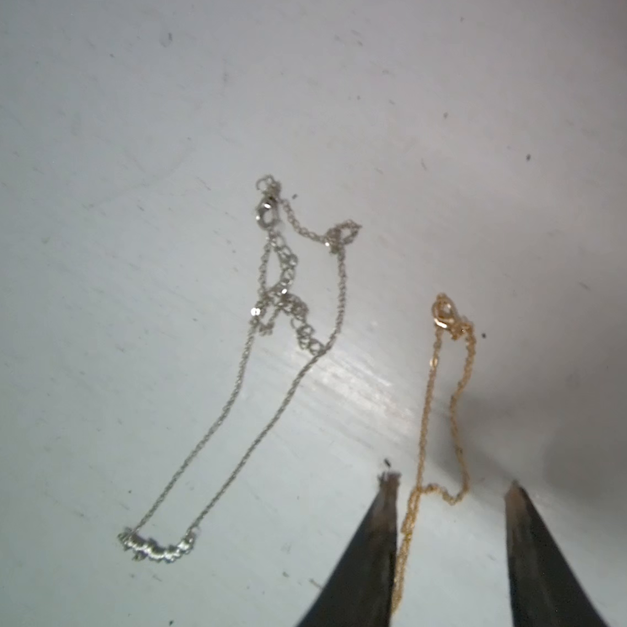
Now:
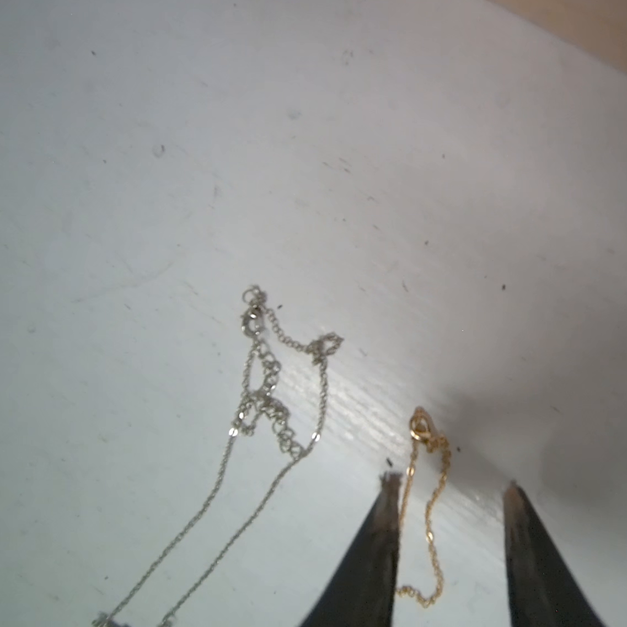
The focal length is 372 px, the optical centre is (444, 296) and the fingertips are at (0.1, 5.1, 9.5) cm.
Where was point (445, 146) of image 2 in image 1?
[464, 8]
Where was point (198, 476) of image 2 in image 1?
[217, 381]
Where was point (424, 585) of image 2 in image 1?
[450, 483]
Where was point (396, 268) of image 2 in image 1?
[414, 145]
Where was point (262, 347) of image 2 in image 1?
[277, 240]
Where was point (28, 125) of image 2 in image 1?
[32, 22]
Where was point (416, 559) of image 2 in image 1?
[442, 456]
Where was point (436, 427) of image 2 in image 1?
[460, 313]
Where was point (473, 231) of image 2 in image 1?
[495, 99]
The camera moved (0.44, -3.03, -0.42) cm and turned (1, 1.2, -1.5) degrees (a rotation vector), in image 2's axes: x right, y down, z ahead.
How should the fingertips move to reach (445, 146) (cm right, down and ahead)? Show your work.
Match in image 1: (464, 8)
Lens distortion: small
Without the rotation = (464, 8) rotated by (-1, -1.2, 1.5) degrees = (463, 19)
Parallax in y = 19 − 146 = -127 px
Pixels from centre = 19 − 296 = -277 px
Depth = (focal length × move down − pixels from centre × move ahead) / parallax = (372 × (-3.03) − (-277) × (-0.42)) / (-127) = (-1127.16 − 116.34) / (-127) = -1243.5 / (-127) = 9.8 cm
Right of the camera ≈ 0.0 cm
Down from the camera ≈ -3.7 cm
From the fingertips = (right, down, depth) − fingertips = (0.0, -3.7, 9.8) − (0.1, 5.1, 9.5) = (-0.1, -8.8, 0.3) cm
Would the fingertips close on that exact spot? no
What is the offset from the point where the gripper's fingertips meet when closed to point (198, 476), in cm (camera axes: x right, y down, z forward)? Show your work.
Match in image 1: (217, 381)
Lens distortion: small
Without the rotation = (217, 381) rotated by (-1, -1.2, 1.5) degrees = (203, 383)
Parallax in y = 383 − 476 = -93 px
Pixels from centre = 383 − 296 = 87 px
Depth = (focal length × move down − pixels from centre × move ahead) / parallax = (372 × (-3.03) − 87 × (-0.42)) / (-93) = (-1127.16 − (-36.54)) / (-93) = -1090.62 / (-93) = 11.7 cm
Right of the camera ≈ -7.8 cm
Down from the camera ≈ 5.3 cm
From the fingertips = (right, down, depth) − fingertips = (-7.8, 5.3, 11.7) − (0.1, 5.1, 9.5) = (-7.9, 0.2, 2.2) cm
Would the fingertips close on that exact spot? no
